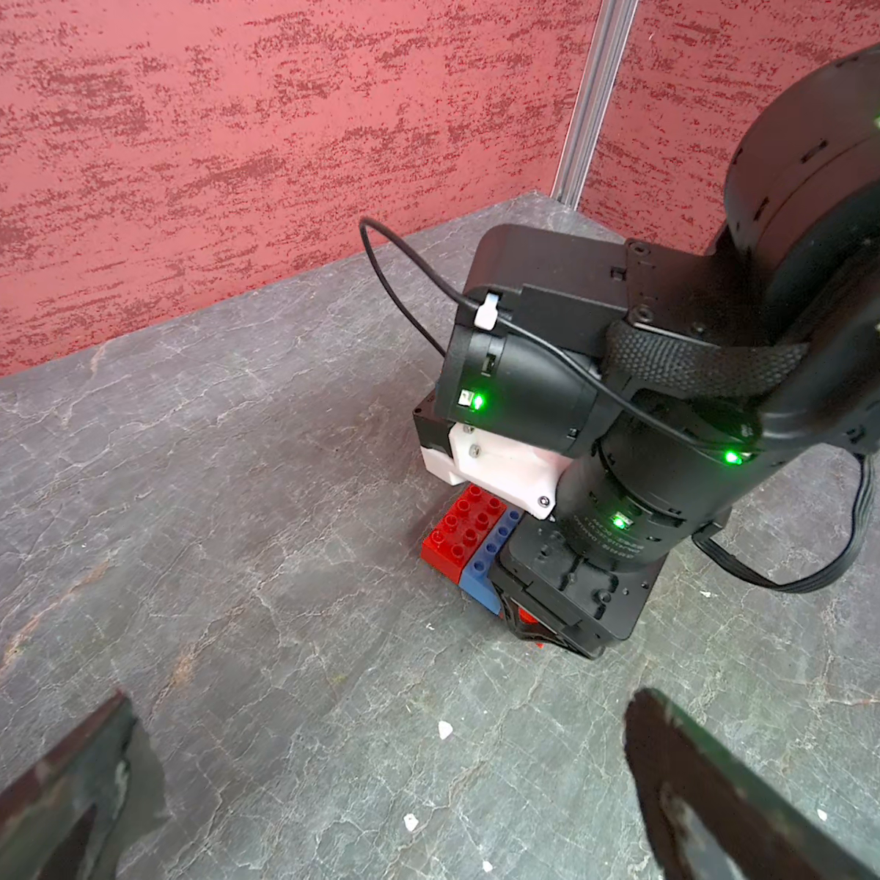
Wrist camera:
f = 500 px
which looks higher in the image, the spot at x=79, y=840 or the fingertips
The fingertips

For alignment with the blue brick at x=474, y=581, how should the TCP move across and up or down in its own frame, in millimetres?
Right 59 millimetres; down 137 millimetres

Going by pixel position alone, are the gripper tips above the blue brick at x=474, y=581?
No

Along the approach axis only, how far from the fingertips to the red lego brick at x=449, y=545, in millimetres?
208 millimetres

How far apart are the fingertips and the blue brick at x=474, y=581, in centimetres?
23.7 centimetres

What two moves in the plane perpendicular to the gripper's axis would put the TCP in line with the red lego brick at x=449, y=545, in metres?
Right 0.045 metres; down 0.127 metres

